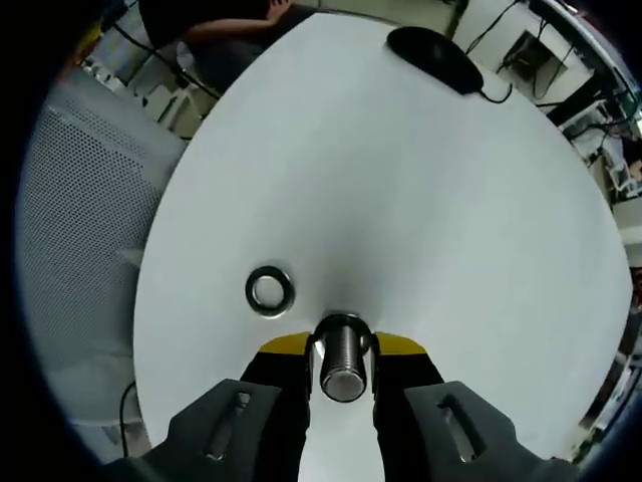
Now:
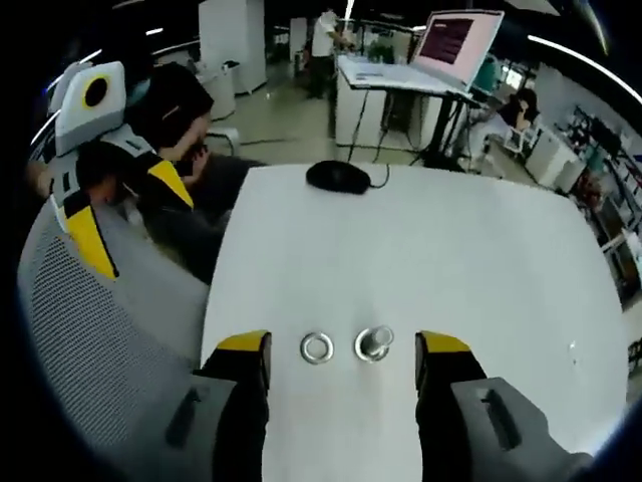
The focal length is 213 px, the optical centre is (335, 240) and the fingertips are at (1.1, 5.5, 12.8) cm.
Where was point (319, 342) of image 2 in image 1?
[278, 286]
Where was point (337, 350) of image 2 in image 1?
[295, 307]
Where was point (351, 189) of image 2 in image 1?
[452, 82]
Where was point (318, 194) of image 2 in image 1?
[398, 65]
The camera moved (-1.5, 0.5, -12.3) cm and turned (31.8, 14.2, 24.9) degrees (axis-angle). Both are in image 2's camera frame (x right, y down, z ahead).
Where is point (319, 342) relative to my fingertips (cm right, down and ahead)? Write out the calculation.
Match in image 1: (278, 286)
Lens distortion: small
Corrected for the turn = (278, 286) rotated by (-31.8, -14.2, -24.9) degrees = (252, 512)
Disparity in y = 512 − 342 = 170 px
Pixels from centre = 512 − 240 = 272 px
Depth = (focal length × move down − pixels from centre × move ahead) / disparity = (213 × 0.5 − 272 × (-12.3)) / 170 = (106.5 − (-3345.6)) / 170 = 3452.1 / 170 = 20.3 cm
Right of the camera ≈ -1.7 cm
Down from the camera ≈ 10.7 cm
From the fingertips = (right, down, depth) − fingertips = (-1.7, 10.7, 20.3) − (1.1, 5.5, 12.8) = (-2.8, 5.2, 7.5) cm
Between the fingers? no
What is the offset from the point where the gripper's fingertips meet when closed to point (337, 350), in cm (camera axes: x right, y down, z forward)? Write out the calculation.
Match in image 1: (295, 307)
Lens distortion: small
Corrected for the turn = (295, 307) rotated by (-31.8, -14.2, -24.9) degrees = (290, 536)
Disparity in y = 536 − 350 = 186 px
Pixels from centre = 536 − 240 = 296 px
Depth = (focal length × move down − pixels from centre × move ahead) / disparity = (213 × 0.5 − 296 × (-12.3)) / 186 = (106.5 − (-3640.8)) / 186 = 3747.3 / 186 = 20.1 cm
Right of the camera ≈ 0.2 cm
Down from the camera ≈ 11.6 cm
From the fingertips = (right, down, depth) − fingertips = (0.2, 11.6, 20.1) − (1.1, 5.5, 12.8) = (-0.9, 6.1, 7.3) cm
Between the fingers? no
